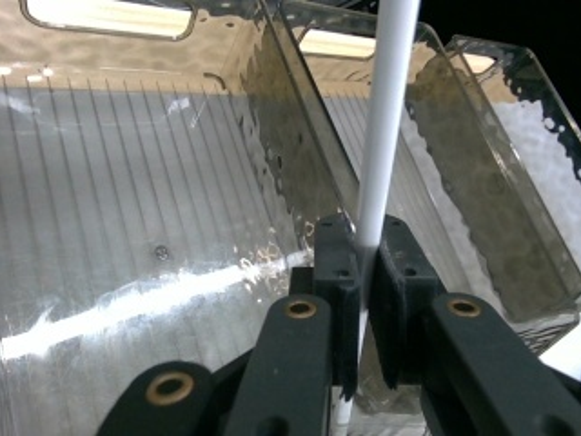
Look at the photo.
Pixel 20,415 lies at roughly 17.5 cm from the camera.
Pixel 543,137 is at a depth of 42.2 cm.
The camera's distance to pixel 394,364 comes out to 7.8 cm.
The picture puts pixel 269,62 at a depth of 24.7 cm.
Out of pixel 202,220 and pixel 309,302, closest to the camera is pixel 309,302.
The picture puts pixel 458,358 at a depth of 5.7 cm.
